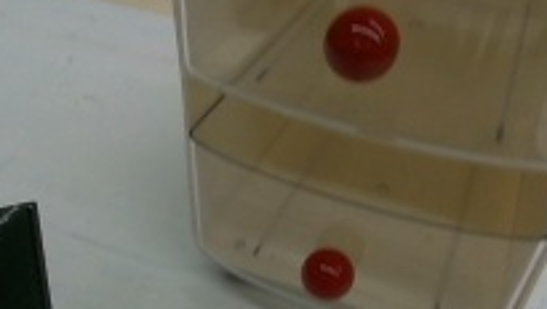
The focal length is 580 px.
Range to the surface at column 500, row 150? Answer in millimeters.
159

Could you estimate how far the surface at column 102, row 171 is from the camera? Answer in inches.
12.2

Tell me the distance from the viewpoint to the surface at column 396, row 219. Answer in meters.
0.186

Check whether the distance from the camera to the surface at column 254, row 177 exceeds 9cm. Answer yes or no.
Yes

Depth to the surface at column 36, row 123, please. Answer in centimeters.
34.3

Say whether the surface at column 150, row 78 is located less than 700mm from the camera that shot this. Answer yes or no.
Yes

